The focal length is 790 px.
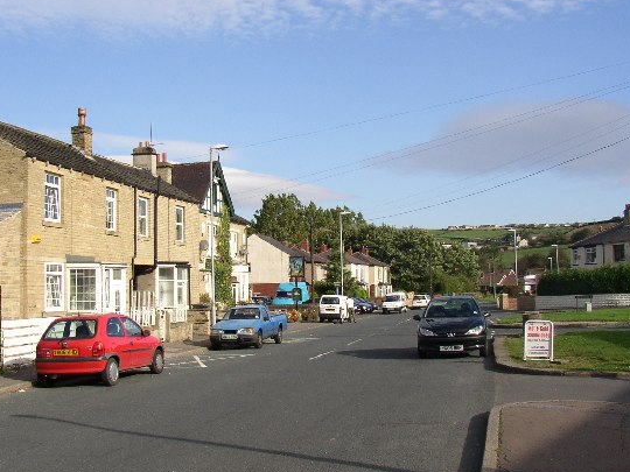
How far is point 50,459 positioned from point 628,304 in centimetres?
5185

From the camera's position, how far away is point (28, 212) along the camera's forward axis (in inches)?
926

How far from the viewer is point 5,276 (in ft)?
73.5

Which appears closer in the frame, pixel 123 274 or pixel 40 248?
pixel 40 248

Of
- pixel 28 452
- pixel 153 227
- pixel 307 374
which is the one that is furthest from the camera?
pixel 153 227

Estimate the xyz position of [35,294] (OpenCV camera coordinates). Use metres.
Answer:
(-8.38, 1.75, 23.66)

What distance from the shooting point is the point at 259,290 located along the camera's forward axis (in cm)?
7948

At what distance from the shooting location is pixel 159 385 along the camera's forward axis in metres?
16.6

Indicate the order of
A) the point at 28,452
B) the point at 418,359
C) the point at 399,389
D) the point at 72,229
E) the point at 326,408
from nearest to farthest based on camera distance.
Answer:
the point at 28,452 < the point at 326,408 < the point at 399,389 < the point at 418,359 < the point at 72,229

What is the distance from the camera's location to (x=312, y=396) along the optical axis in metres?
13.7

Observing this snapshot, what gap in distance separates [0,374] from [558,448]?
46.3 feet

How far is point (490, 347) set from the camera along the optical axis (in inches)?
922

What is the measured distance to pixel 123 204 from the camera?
99.6ft

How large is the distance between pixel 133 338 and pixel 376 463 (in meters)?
10.8

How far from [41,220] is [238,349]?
8.07 m

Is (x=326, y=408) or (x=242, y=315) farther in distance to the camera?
(x=242, y=315)

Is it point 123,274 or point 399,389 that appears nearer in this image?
point 399,389

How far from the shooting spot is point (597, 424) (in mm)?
9915

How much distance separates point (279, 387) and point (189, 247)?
23.5 meters

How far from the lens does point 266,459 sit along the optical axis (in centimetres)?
863

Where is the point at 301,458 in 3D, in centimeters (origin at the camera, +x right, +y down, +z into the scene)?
(-15, 243, 868)

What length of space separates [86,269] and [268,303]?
125 feet

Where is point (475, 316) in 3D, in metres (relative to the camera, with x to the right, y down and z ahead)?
(4.26, 2.14, 21.22)
